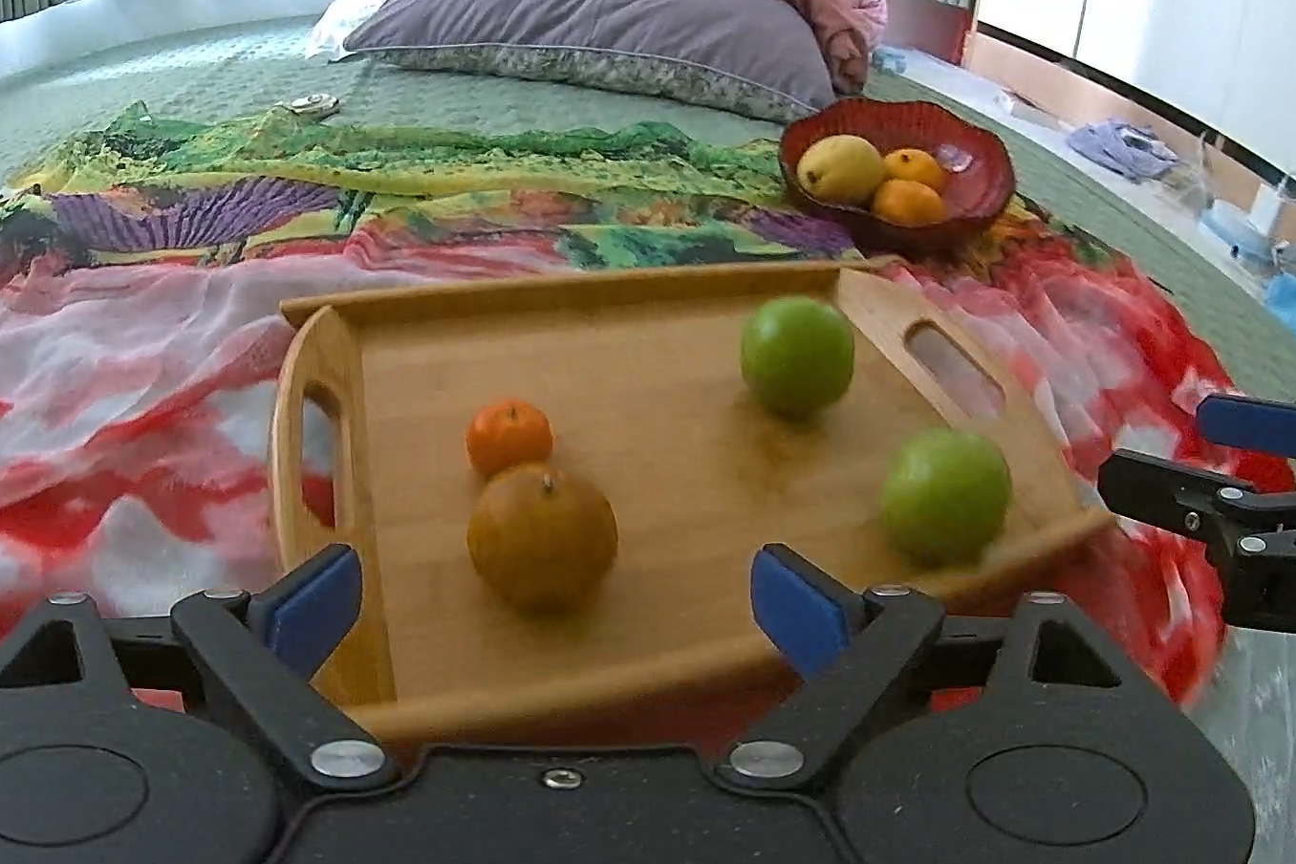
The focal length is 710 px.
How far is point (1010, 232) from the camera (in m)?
0.518
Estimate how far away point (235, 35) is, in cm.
123.4
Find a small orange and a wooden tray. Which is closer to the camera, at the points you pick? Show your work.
Small orange: at (508, 430), depth ≈ 28.3 cm
Wooden tray: at (631, 361), depth ≈ 36.8 cm
Depths: 28.3 < 36.8
Closer: small orange
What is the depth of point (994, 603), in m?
0.251
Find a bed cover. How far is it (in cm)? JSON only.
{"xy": [195, 73], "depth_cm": 96.3}
